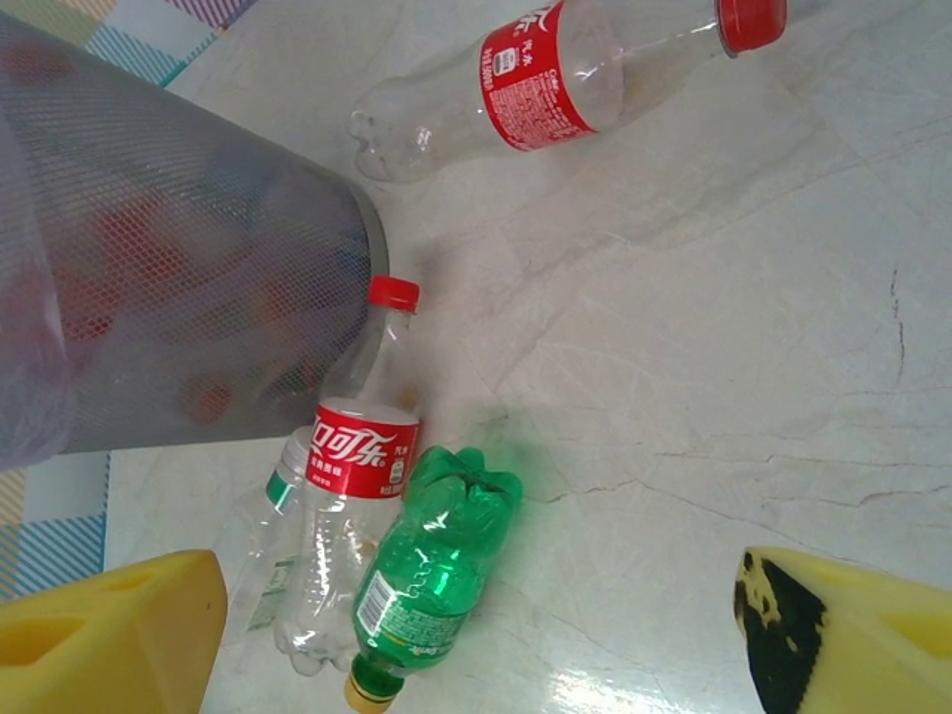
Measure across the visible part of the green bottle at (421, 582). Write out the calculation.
Actual span ≈ 5.8 cm
Edge pixels: (375, 560), (473, 606)
Apparent span = √((473 - 375)² + (606 - 560)²) = 108 px
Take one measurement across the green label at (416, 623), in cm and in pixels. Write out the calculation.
Actual span ≈ 5.3 cm
Edge pixels: (364, 598), (453, 642)
Apparent span = √((453 - 364)² + (642 - 598)²) = 99 px
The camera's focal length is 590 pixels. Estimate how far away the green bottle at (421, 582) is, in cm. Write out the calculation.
Distance = focal length × actual span / apparent span = 590 × 5.8 / 108 = 31.7 cm
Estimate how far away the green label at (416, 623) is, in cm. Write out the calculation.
Distance = focal length × actual span / apparent span = 590 × 5.3 / 99 = 31.6 cm
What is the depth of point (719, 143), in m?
0.266
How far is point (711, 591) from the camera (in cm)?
25.1
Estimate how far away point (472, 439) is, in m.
0.346
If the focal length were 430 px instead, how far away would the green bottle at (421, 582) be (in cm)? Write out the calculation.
Distance = focal length × actual span / apparent span = 430 × 5.8 / 108 = 23.1 cm
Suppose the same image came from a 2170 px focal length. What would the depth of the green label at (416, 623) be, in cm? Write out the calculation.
Distance = focal length × actual span / apparent span = 2170 × 5.3 / 99 = 116.2 cm
